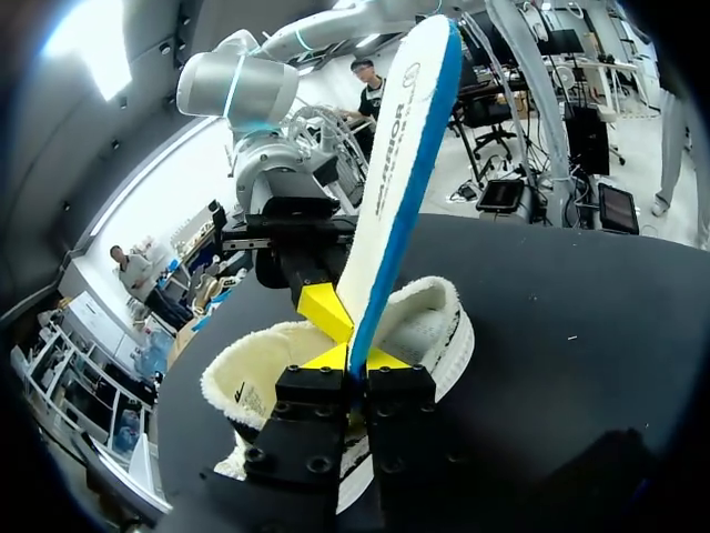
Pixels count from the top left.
Report the depth value at the surface at (269, 263). Give it in mm. Leave out the unit.
Answer: 204
In three-dimensional space, how far apart are the surface at (324, 410) and the surface at (547, 335) (mm)? Leave out the unit.
Answer: 167
What's the depth to the surface at (236, 290) (mm)? Leave out the unit.
Answer: 537
What depth does the camera see the surface at (202, 126) at (mm)? Leave out the unit.
Answer: 3180
